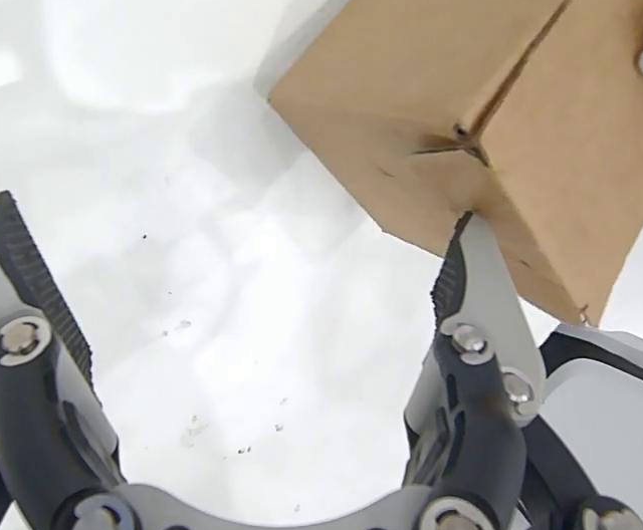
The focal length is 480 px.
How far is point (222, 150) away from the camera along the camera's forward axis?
16.8 cm

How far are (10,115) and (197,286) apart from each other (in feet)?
0.30

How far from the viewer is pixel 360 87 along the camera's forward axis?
12.7cm

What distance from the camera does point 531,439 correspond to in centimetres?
9.3

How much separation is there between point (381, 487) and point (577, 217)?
0.27 m

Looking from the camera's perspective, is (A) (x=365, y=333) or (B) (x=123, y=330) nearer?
(B) (x=123, y=330)

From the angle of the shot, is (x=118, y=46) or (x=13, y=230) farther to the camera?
(x=118, y=46)

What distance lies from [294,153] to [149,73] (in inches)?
2.45

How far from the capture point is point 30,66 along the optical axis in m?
0.12

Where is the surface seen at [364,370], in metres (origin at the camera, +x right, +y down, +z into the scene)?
(0.023, 0.057, 0.269)

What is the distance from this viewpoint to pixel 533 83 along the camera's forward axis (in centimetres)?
10.3

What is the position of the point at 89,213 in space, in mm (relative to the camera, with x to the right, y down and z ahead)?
(-78, -17, 155)

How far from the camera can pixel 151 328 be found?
0.623 feet

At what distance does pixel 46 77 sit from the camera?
0.13m

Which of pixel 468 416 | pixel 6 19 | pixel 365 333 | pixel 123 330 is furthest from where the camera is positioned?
pixel 365 333

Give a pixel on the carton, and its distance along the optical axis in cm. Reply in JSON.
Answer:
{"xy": [504, 77], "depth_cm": 10.1}

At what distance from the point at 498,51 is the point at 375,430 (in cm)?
24.6

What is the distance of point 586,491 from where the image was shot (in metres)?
0.09
